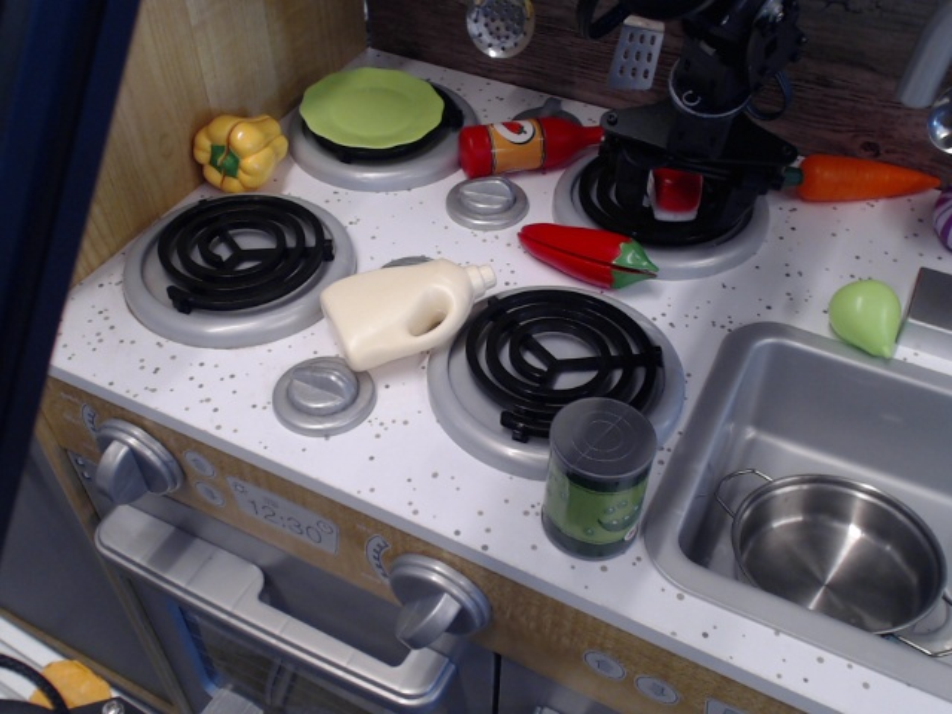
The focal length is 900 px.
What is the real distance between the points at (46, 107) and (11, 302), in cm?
3.5
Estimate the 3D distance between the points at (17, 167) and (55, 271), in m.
0.022
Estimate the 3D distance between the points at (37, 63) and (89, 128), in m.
0.015
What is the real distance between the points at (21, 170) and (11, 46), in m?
0.020
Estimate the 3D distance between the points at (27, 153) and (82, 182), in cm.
1.2
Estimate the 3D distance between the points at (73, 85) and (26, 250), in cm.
2.9
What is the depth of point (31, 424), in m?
0.173
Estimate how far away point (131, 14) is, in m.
0.150
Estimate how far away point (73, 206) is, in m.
0.158
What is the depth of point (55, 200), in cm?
15.5
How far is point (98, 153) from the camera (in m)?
0.157
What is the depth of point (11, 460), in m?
0.173
